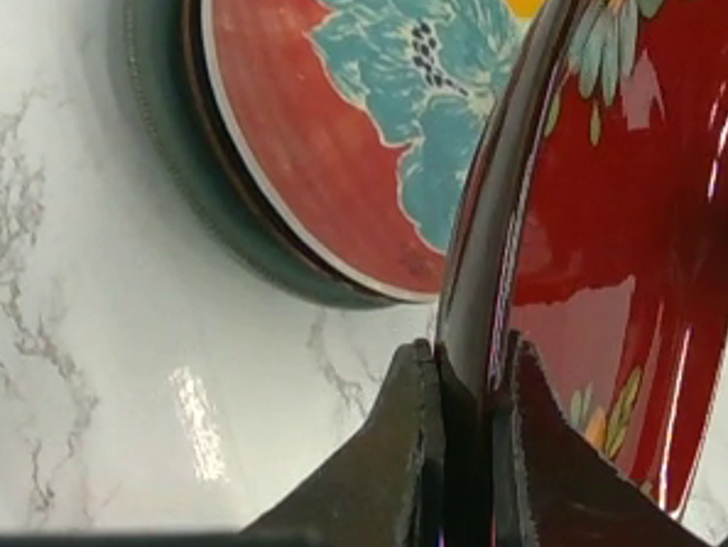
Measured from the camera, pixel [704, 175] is 215 millimeters away.
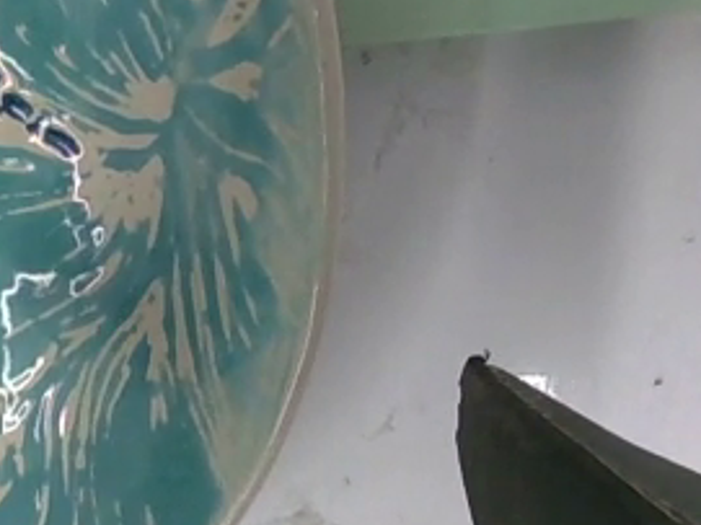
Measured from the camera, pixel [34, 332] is 168 millimeters away.
